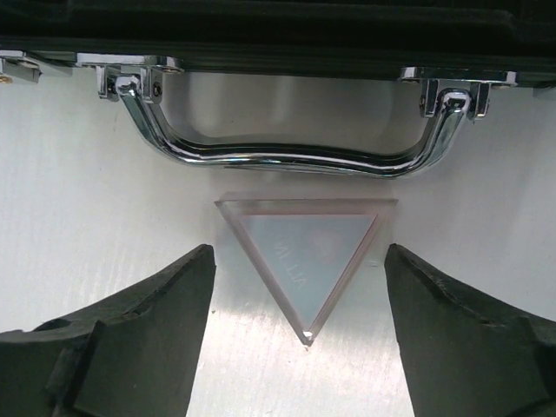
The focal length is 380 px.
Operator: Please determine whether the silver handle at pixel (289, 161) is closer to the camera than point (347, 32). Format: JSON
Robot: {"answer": false}
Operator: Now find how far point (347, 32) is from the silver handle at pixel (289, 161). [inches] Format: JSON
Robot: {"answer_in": 2.0}
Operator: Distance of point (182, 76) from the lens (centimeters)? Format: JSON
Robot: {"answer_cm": 15.1}
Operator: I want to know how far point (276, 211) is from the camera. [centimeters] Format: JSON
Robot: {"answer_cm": 15.3}
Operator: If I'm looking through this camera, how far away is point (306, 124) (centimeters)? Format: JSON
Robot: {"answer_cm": 14.6}
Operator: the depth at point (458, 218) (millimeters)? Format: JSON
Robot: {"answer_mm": 143}
